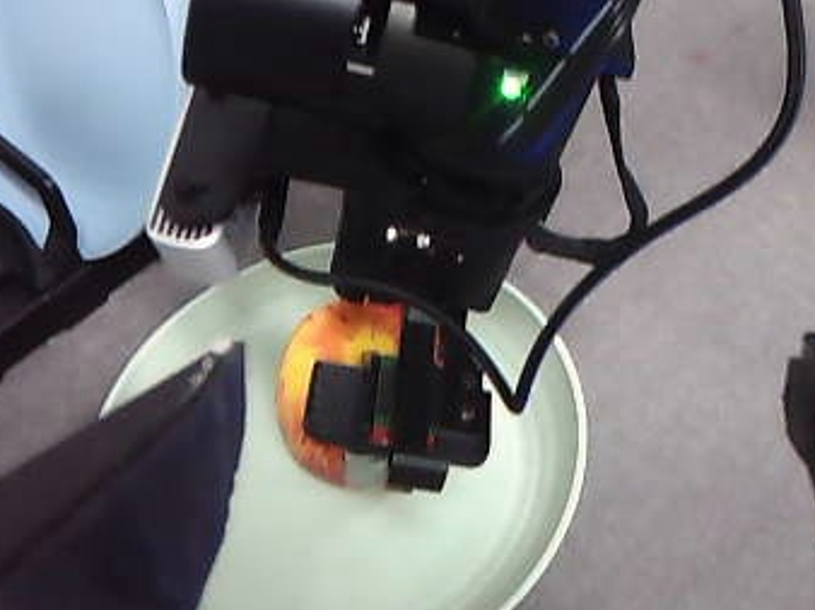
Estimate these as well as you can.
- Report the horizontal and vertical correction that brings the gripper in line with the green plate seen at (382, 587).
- Just 5.4 cm to the left and 22.9 cm down.
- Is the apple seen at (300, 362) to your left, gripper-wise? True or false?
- true
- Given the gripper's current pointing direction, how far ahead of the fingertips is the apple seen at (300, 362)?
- The apple seen at (300, 362) is 27.2 cm ahead.
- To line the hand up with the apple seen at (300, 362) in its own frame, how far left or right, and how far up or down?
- The alignment correction needed for the apple seen at (300, 362) in the end effector's frame is 8.9 cm to the left and 15.8 cm down.
